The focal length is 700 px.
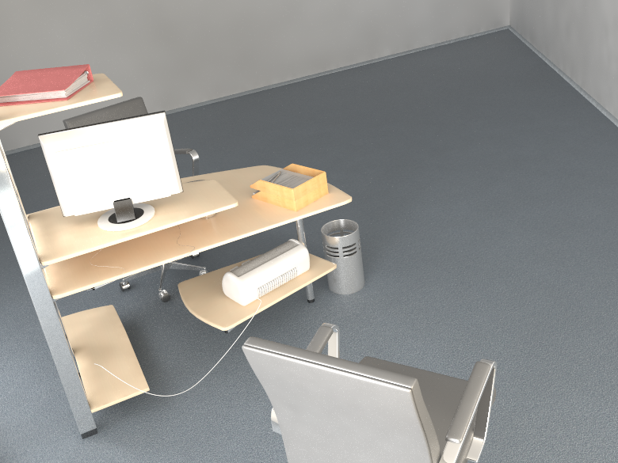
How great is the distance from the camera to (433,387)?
236 cm

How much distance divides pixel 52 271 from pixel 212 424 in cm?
97

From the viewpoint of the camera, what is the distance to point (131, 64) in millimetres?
7128

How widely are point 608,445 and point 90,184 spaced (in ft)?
7.67

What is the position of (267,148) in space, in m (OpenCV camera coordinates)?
(-0.36, -0.73, 6.16)

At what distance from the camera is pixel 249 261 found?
3.53m

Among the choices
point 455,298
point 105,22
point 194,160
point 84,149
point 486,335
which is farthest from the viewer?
point 105,22

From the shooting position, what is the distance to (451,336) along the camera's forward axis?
3.48 metres

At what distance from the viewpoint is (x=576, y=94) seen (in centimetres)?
638

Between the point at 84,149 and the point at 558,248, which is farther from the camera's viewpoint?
the point at 558,248

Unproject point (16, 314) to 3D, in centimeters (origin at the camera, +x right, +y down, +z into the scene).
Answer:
(-173, 49, 421)

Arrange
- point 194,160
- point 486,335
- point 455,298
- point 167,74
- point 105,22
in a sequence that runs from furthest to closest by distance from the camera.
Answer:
point 167,74 → point 105,22 → point 194,160 → point 455,298 → point 486,335

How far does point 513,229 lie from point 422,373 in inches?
84.3

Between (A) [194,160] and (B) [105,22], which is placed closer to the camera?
(A) [194,160]

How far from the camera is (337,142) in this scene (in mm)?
6064

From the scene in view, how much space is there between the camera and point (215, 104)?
7575 mm

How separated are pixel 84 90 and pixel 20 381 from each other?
5.48ft

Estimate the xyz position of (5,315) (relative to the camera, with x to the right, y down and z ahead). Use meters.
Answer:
(-1.80, 0.50, 4.22)

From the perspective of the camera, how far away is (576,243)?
161 inches

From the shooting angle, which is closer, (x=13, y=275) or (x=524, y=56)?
(x=13, y=275)

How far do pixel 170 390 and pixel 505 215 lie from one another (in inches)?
94.0

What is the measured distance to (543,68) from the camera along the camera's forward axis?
722cm

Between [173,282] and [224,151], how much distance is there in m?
2.18
